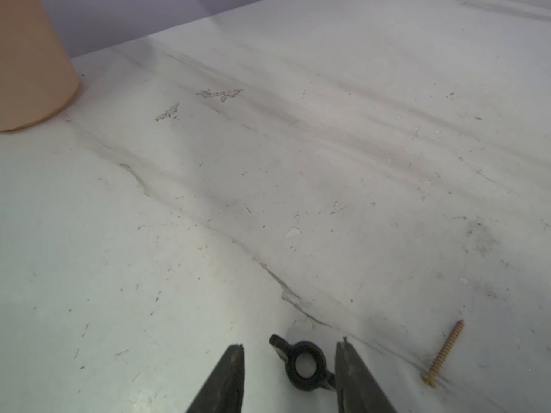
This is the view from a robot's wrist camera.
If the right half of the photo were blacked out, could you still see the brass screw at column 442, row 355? no
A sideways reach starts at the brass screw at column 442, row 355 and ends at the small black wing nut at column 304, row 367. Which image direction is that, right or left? left
